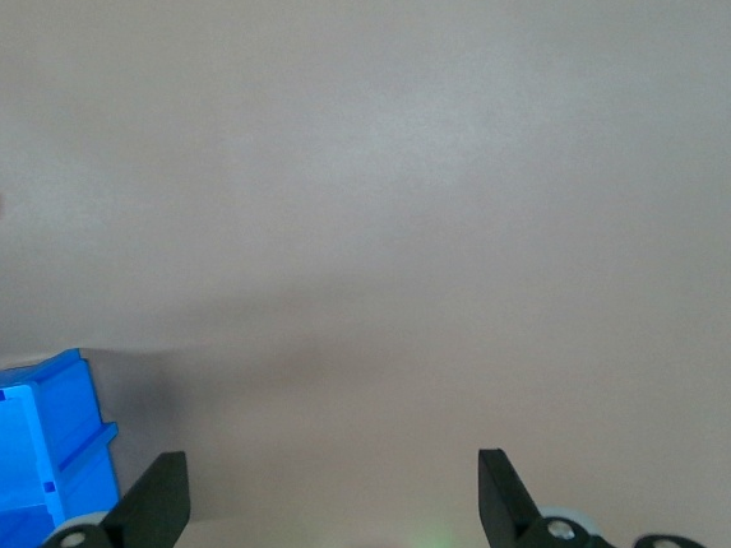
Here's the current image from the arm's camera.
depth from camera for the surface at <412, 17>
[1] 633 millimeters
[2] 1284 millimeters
[1] 633 millimeters
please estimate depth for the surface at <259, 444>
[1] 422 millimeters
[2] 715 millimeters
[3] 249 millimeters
[2] 715 millimeters
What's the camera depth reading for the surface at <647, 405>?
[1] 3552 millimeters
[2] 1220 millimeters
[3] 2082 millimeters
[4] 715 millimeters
[4] 715 millimeters
